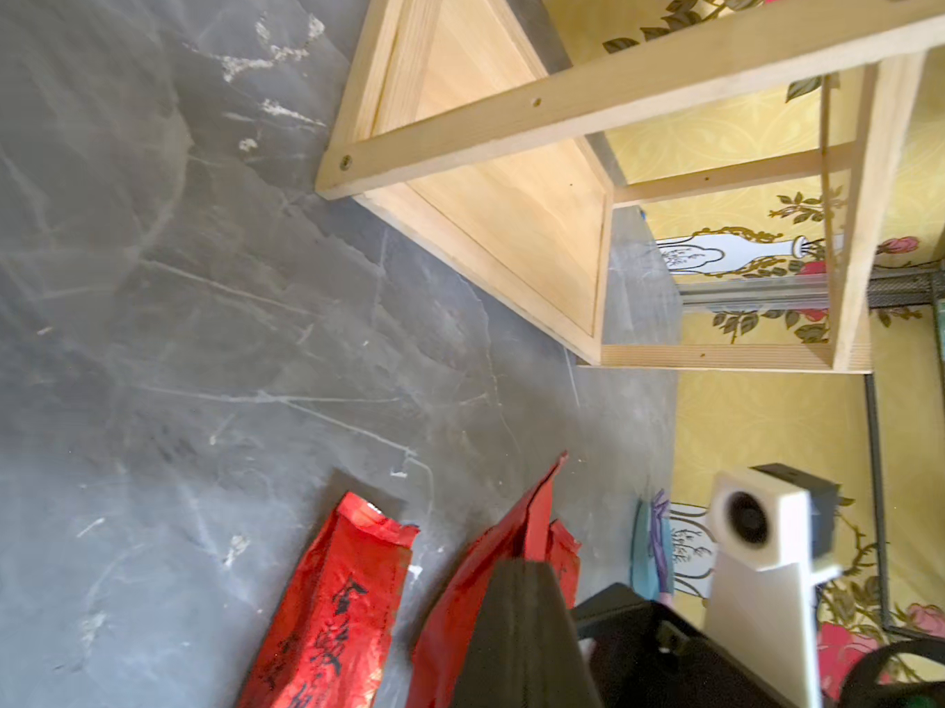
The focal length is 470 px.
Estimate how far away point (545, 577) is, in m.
0.087
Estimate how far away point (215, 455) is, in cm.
17.5
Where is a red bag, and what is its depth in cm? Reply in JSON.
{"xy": [309, 693], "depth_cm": 18.0}
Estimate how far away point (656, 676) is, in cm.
21.3
